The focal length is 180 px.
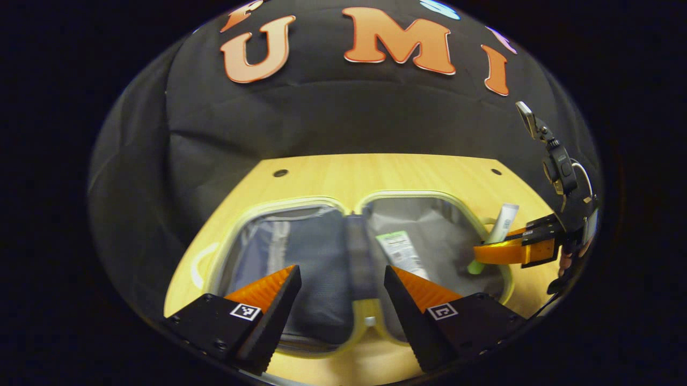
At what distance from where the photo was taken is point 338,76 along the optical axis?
426 millimetres

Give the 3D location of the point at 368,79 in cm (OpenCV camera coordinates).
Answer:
(8.0, -43.2, 43.0)

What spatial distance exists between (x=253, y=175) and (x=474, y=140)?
0.93 metres

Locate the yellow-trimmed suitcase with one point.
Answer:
(354, 199)

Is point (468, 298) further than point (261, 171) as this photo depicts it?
No

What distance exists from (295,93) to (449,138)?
0.62 m

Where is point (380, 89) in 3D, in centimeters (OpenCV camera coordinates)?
(12.0, -40.3, 46.0)

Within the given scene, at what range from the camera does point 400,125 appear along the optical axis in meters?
0.56

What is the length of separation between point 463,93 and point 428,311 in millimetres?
713

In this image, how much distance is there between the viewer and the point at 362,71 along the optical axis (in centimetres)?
40.6

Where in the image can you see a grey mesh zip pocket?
(300, 263)

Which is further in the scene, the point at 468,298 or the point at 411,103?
the point at 411,103

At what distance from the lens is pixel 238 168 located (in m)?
0.67

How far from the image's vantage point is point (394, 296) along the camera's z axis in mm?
106

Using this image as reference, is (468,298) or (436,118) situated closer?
(468,298)

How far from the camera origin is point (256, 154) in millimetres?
654

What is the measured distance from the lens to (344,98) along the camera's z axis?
49.2 centimetres

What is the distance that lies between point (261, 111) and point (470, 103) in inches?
31.34

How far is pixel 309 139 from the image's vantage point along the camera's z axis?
24.55 inches
